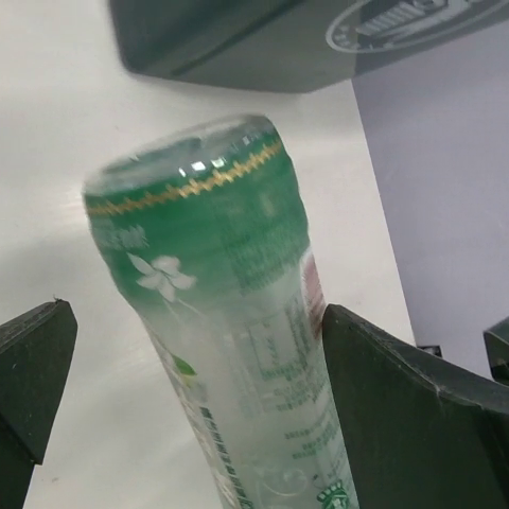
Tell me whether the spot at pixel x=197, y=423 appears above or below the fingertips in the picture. below
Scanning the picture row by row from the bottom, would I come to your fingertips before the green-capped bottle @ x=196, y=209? yes
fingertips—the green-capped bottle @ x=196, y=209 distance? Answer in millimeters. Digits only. 48
